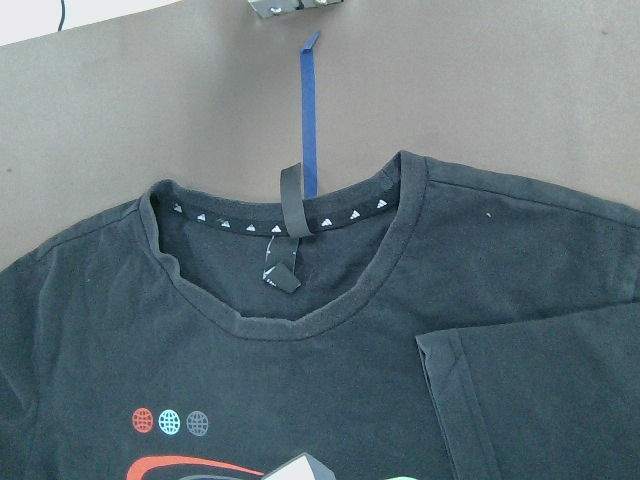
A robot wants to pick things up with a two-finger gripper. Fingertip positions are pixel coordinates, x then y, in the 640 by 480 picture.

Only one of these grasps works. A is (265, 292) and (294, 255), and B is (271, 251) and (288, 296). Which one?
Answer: A

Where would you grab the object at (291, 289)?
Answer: [[251, 299], [314, 253]]

